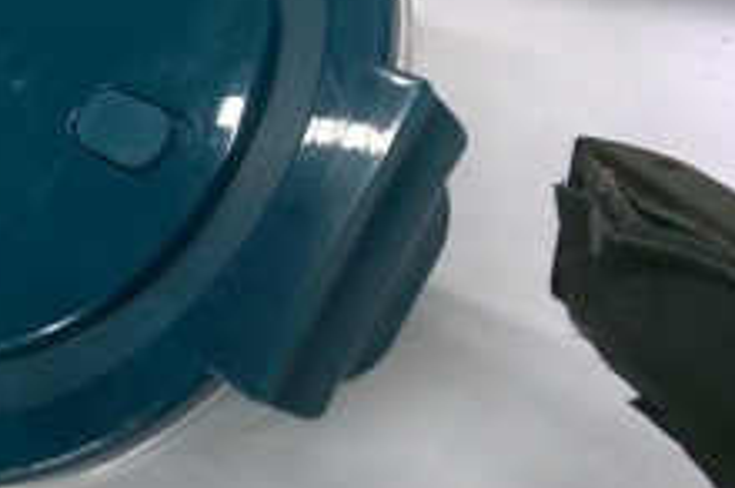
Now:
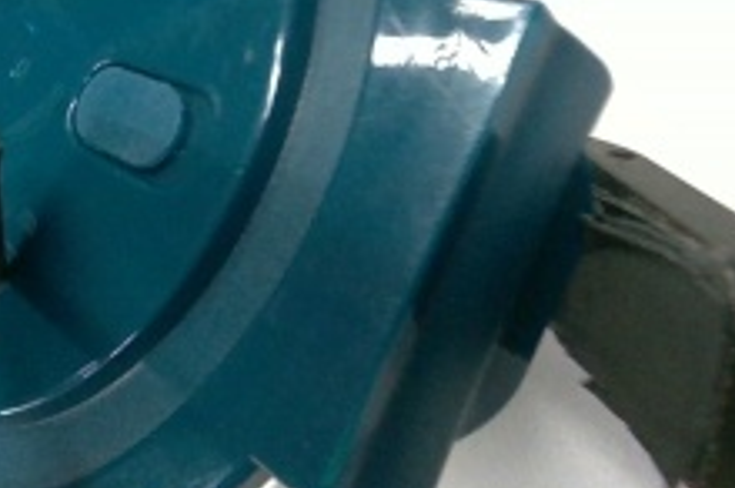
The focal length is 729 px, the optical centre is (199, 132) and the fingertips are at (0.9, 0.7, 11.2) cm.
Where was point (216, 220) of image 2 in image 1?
[187, 209]
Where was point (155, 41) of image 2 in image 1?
[149, 74]
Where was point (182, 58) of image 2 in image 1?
[170, 89]
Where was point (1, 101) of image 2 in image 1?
[3, 109]
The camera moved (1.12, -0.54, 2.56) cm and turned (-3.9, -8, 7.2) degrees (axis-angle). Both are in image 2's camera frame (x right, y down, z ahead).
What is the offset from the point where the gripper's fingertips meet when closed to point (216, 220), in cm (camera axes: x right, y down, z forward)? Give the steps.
Same point in image 1: (187, 209)
Lens distortion: small
Corrected for the turn = (187, 209) rotated by (3.9, 8, -7.2) degrees = (296, 154)
Parallax in x = 296 - 216 = 80 px
Pixels from centre = 296 - 199 = 97 px
Depth = (focal length · move right - pixels from centre · move ahead) / parallax = (729 · 1.12 - 97 · 2.56) / 80 = (816.48 - 248.32) / 80 = 568.16 / 80 = 7.1 cm
Right of the camera = (x - centre x) · depth / focal length = (216 - 199) · 7.1 / 729 = 0.2 cm
Down from the camera = (y - centre y) · depth / focal length = (220 - 132) · 7.1 / 729 = 0.9 cm
Offset = (right, down, depth) - fingertips = (0.2, 0.9, 7.1) - (0.9, 0.7, 11.2) = (-0.7, 0.2, -4.1) cm
Between the fingers? maybe
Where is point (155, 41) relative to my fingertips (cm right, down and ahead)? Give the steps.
Same point in image 1: (149, 74)
Lens distortion: small
Corrected for the turn = (149, 74) rotated by (3.9, 8, -7.2) degrees = (241, 24)
Parallax in x = 241 - 155 = 86 px
Pixels from centre = 241 - 199 = 42 px
Depth = (focal length · move right - pixels from centre · move ahead) / parallax = (729 · 1.12 - 42 · 2.56) / 86 = (816.48 - 107.52) / 86 = 708.96 / 86 = 8.2 cm
Right of the camera = (x - centre x) · depth / focal length = (155 - 199) · 8.2 / 729 = -0.5 cm
Down from the camera = (y - centre y) · depth / focal length = (41 - 132) · 8.2 / 729 = -1.0 cm
Offset = (right, down, depth) - fingertips = (-0.5, -1.0, 8.2) - (0.9, 0.7, 11.2) = (-1.4, -1.7, -3.0) cm
Between the fingers? no
